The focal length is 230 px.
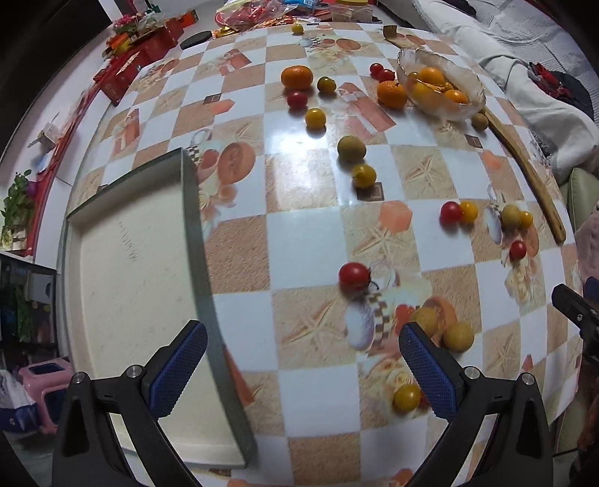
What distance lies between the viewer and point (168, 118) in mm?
246

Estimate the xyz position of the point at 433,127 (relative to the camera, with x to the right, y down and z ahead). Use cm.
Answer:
(15.5, -15.1, 20.9)

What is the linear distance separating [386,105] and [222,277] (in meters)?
0.255

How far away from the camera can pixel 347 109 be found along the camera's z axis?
0.220 m

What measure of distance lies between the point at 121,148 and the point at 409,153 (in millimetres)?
391

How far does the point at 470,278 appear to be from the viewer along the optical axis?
0.560ft

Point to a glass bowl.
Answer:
[464, 109]

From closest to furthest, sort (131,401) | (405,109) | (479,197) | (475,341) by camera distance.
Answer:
(131,401)
(475,341)
(479,197)
(405,109)

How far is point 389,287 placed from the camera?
176mm

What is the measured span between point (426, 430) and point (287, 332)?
16.3cm

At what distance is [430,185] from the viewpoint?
193 mm

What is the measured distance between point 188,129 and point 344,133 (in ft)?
0.626

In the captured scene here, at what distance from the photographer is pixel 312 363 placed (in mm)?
168

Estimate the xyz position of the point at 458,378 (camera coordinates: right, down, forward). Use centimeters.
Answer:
(5.4, 4.2, 5.8)

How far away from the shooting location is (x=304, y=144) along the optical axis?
0.212 meters

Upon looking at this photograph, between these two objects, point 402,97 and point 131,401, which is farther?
point 402,97

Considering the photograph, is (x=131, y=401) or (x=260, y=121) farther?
(x=260, y=121)

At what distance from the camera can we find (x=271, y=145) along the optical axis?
215 mm

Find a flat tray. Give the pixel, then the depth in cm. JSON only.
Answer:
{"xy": [131, 262], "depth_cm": 19.3}
